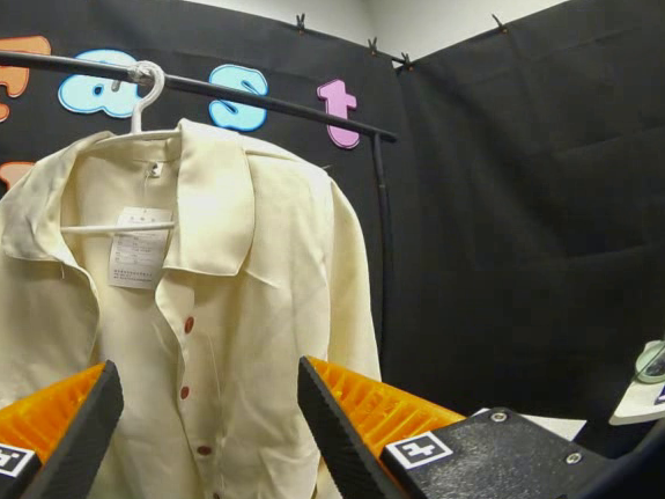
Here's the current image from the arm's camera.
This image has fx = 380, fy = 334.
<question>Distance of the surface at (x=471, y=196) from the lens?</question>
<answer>Approx. 1.50 meters.</answer>
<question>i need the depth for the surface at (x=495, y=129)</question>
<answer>Approx. 1.41 meters.</answer>
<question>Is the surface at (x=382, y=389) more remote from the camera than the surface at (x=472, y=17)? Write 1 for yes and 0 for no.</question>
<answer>0</answer>
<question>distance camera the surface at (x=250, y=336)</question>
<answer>Approx. 0.30 meters.</answer>
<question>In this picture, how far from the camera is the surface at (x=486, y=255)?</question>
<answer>Approx. 1.44 meters.</answer>
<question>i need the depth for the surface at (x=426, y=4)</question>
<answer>Approx. 1.97 meters.</answer>
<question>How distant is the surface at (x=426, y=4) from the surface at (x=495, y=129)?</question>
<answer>Approx. 1.37 meters.</answer>
